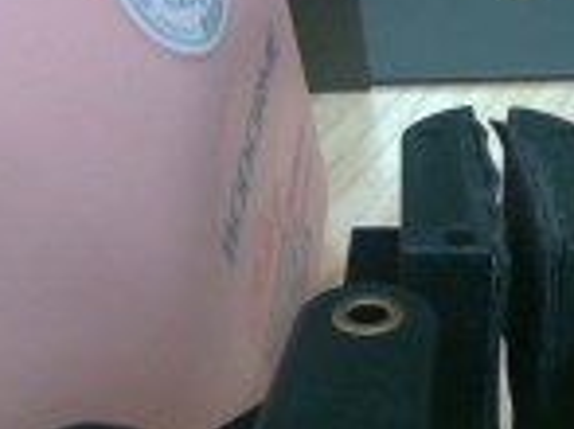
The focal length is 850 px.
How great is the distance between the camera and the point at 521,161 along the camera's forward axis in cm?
9.3

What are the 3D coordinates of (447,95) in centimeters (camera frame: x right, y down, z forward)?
(3.2, -2.4, 16.5)

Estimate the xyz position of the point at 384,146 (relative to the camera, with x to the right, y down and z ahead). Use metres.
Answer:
(0.019, -0.013, 0.162)

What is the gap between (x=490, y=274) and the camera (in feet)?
0.25

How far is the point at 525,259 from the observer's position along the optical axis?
84 mm

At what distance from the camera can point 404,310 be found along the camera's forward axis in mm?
72

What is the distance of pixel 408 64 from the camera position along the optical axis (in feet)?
0.55

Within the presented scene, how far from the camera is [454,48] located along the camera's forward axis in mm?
169

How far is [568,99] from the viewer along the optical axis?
160mm

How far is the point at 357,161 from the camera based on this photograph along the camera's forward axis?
0.529ft

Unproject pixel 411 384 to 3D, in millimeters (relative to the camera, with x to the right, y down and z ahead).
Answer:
(9, 13, 63)

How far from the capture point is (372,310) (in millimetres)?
74
